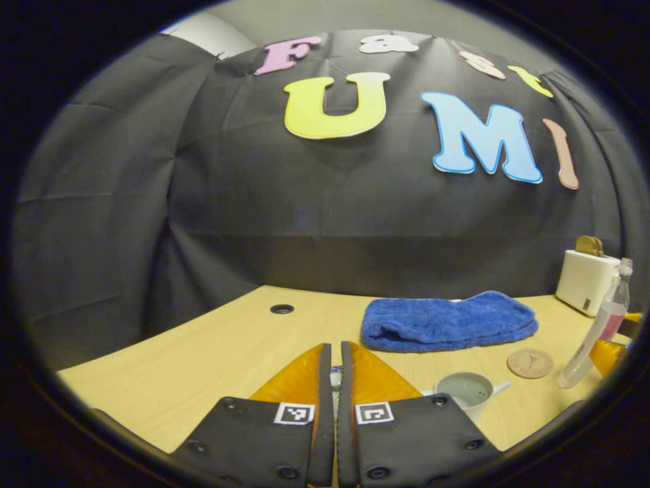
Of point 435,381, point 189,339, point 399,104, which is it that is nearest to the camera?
point 435,381

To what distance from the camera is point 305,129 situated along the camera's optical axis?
573mm

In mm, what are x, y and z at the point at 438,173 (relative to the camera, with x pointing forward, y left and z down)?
(491, -298, -216)

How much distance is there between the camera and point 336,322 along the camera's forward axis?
16.73 inches

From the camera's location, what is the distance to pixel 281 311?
478 mm

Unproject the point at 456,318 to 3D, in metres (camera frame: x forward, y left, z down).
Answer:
(0.335, -0.248, 0.159)

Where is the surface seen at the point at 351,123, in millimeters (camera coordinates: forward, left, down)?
(536, -71, -396)

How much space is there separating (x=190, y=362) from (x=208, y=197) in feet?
2.043

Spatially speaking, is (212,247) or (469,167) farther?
(212,247)

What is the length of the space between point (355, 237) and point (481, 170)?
422 mm

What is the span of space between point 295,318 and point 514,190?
70.3cm

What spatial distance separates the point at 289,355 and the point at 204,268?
1.843ft

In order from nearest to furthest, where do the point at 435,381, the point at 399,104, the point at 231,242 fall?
the point at 435,381, the point at 399,104, the point at 231,242

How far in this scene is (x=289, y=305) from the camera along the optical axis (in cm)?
51.8

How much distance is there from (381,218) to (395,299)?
0.767 feet

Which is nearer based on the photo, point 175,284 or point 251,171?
point 251,171

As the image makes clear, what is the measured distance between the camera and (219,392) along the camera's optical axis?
7.26 inches

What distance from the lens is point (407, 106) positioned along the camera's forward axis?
492mm

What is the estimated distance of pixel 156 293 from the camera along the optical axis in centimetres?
62.1

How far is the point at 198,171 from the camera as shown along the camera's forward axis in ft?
2.193

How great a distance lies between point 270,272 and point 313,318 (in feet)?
0.894

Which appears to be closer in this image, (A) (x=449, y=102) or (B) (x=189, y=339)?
(B) (x=189, y=339)

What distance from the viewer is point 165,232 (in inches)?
26.27
